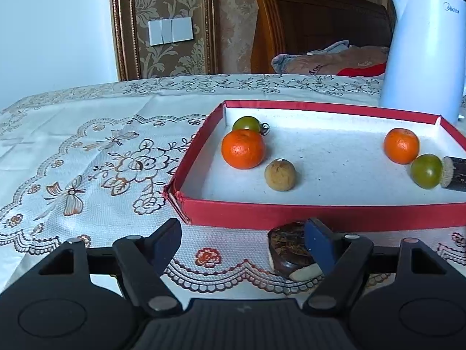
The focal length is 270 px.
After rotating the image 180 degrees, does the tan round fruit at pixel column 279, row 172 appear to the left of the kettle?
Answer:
no
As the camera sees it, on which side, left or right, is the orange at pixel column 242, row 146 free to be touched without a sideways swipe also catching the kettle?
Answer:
left
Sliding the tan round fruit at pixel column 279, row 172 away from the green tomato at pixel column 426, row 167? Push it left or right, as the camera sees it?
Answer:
left
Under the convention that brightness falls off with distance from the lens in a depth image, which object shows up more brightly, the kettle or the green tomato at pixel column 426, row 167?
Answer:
the green tomato
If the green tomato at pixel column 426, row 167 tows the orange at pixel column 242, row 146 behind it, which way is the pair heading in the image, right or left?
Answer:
right
